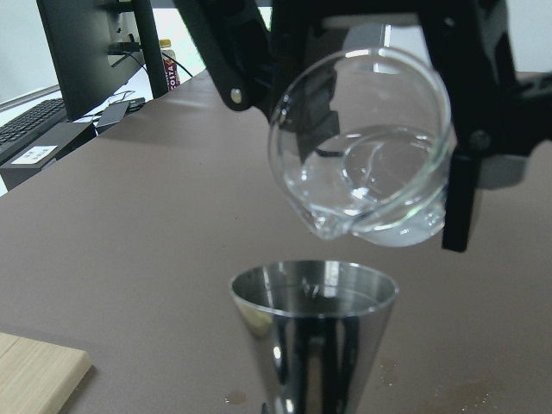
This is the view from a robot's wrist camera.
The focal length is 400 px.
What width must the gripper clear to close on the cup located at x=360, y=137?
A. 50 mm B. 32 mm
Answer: A
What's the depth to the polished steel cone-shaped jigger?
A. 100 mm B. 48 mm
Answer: A
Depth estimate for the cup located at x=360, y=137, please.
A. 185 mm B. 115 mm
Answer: B
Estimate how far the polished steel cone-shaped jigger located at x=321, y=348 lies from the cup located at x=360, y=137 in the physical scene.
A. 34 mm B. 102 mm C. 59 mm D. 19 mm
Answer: C
